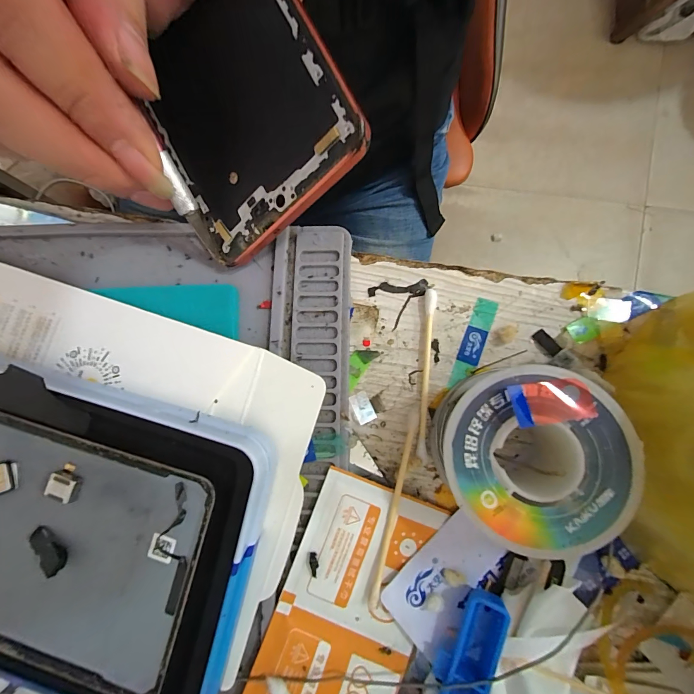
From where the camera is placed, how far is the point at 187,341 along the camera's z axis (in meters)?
0.124

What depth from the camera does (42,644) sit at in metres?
0.108

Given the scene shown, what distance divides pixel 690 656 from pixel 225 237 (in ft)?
0.721

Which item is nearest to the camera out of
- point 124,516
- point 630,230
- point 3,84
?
point 3,84

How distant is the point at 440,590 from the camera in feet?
0.386

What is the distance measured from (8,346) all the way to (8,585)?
0.286ft

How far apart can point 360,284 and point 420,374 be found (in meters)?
0.045

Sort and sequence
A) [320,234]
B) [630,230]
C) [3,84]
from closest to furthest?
1. [3,84]
2. [320,234]
3. [630,230]

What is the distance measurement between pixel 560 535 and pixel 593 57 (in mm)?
1354

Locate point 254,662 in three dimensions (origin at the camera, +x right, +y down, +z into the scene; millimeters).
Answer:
(-33, 114, 117)

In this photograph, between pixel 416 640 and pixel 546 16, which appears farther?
pixel 546 16

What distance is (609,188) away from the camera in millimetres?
892

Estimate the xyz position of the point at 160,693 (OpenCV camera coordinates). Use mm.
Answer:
(-60, 111, 104)

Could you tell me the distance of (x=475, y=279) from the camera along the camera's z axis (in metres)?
0.133

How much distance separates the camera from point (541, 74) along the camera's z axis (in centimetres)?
94.5

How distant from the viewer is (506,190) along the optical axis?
0.881 metres

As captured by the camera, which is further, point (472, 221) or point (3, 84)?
point (472, 221)

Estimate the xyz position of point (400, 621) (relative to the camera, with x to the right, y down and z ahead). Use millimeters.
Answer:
(19, 97, 115)

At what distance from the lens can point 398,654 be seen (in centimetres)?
11.7

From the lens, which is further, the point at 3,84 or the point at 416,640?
the point at 416,640

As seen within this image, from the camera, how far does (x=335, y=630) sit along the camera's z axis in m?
0.118

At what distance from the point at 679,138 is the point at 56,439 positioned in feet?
4.506

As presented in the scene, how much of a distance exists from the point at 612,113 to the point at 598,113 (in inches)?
1.36
